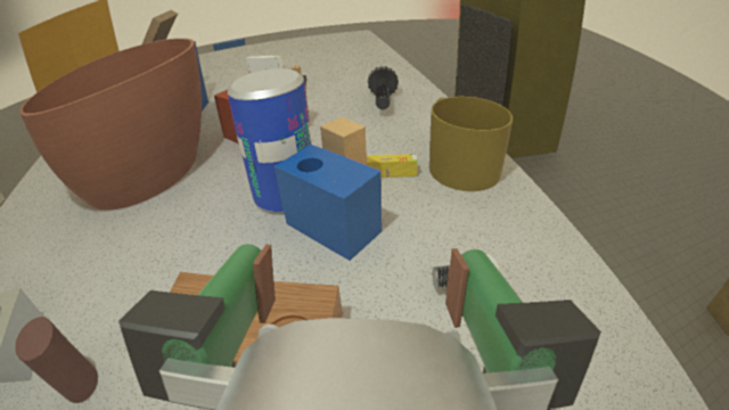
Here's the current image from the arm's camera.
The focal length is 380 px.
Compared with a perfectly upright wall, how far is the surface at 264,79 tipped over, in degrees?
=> Approximately 90°.
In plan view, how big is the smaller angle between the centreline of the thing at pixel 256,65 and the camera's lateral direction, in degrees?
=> Approximately 16°.
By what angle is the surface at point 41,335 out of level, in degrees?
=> Approximately 0°.
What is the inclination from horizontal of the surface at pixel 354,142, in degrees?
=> Approximately 90°.
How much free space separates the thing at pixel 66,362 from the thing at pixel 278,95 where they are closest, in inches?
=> Approximately 8.2 inches.
